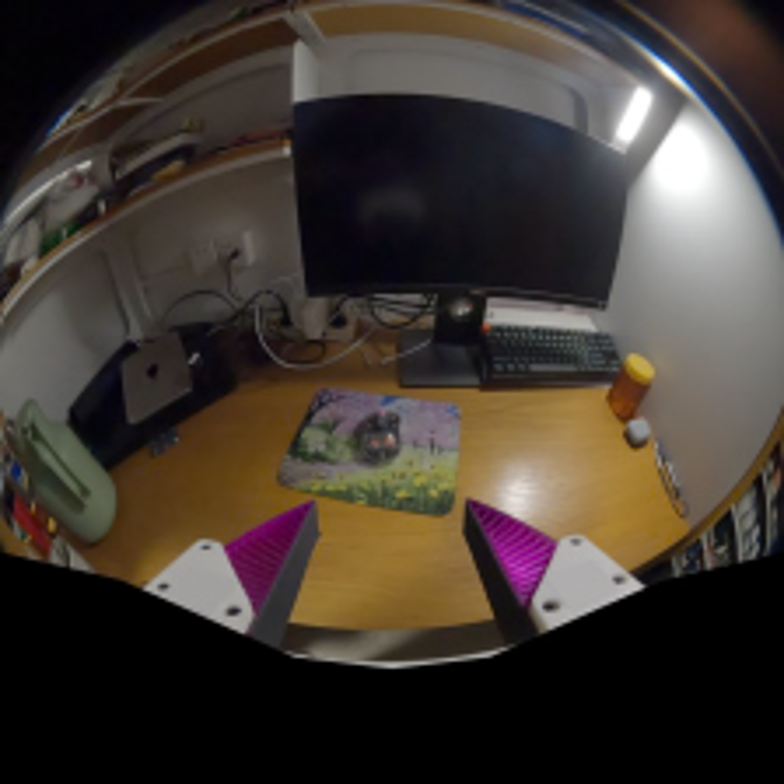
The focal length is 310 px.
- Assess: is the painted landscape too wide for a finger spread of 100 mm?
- Yes
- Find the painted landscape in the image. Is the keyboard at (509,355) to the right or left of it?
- Right
